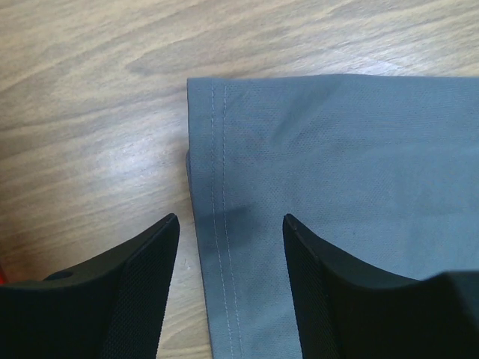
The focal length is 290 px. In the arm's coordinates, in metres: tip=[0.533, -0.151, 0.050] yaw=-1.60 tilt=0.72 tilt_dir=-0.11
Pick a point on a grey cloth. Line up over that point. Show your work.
Grey cloth: at (370, 157)
Spot straight below the gripper: (228, 208)
Offset right in the picture ~ 0.085 m
Offset up in the picture ~ 0.029 m
Picture right, in the arm's axes = (cos(yaw), sin(yaw)) = (cos(-1.60), sin(-1.60)) = (-0.029, -1.000)
Picture up, in the arm's axes = (-sin(yaw), cos(yaw)) = (1.000, -0.029)
Move = offset right * picture right + offset up * picture up = 0.085 * (-0.029, -1.000) + 0.029 * (1.000, -0.029) = (0.027, -0.086) m
Target = tip + move = (0.533, -0.151) + (0.027, -0.086) = (0.560, -0.237) m
Length of the move = sqrt(0.027**2 + (-0.086)**2) = 0.090 m
Already lined up (within 0.02 m)? 0.090 >= 0.02, so no
